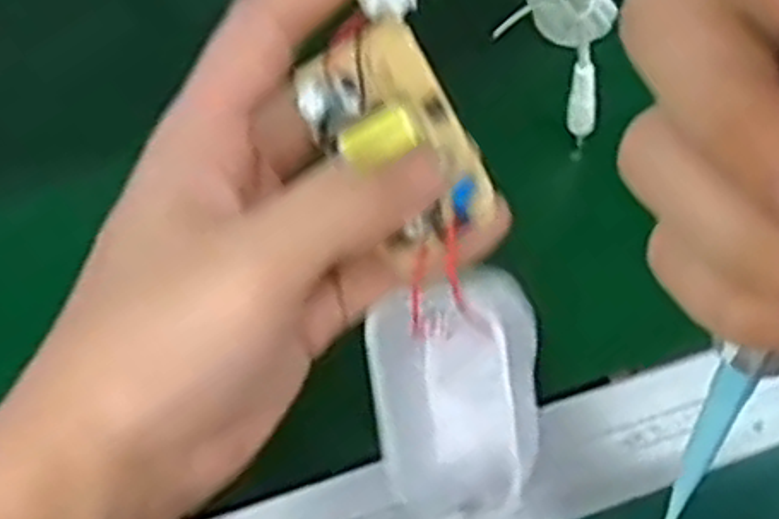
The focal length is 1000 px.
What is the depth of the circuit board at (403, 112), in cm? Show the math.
Edge pixels: (330, 45), (441, 241)
Real size ≈ 6.1 cm
Size in pixels = sqrt((441 - 330)^2 + (241 - 45)^2) = 225 px
Depth = focal length * real size / size in pixels = 1000 * 6.1 / 225 = 27.1 cm
